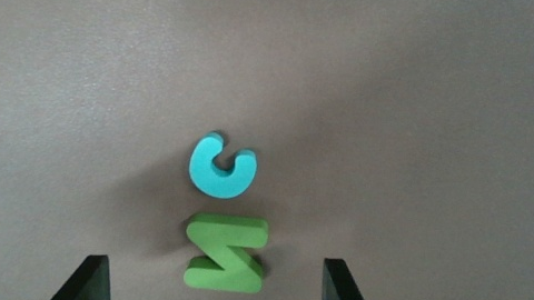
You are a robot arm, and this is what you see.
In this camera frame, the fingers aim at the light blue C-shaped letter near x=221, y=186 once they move up.
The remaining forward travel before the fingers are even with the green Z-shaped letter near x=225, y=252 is one centimetre.
